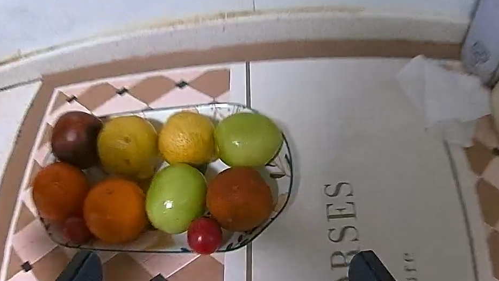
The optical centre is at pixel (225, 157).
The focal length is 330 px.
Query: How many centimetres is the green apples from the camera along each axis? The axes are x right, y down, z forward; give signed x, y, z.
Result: (-3.9, 2.9, 26.7)
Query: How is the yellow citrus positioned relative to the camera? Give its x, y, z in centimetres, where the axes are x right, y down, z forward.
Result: (-8.8, -1.5, 29.6)
